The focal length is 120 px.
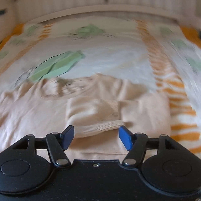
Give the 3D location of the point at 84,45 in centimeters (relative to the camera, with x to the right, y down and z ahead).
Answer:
(-7.3, -26.3, 51.2)

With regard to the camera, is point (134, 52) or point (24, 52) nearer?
point (134, 52)

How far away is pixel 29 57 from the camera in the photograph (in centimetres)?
52.5

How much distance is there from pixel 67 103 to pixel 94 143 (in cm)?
10.2

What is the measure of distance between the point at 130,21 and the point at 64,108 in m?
0.853

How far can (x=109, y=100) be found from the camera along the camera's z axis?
0.224 metres

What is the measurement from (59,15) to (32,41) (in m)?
0.350

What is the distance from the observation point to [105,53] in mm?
414

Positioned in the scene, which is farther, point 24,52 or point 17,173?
point 24,52

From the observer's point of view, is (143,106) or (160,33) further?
(160,33)

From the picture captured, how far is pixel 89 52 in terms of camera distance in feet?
1.426

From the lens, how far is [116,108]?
206 millimetres

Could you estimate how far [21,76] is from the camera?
0.390 meters

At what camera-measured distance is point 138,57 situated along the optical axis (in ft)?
1.253

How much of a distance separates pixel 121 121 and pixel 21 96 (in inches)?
11.25

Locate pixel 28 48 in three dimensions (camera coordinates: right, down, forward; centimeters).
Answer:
(-50.7, -37.3, 64.5)

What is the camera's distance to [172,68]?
0.322 meters
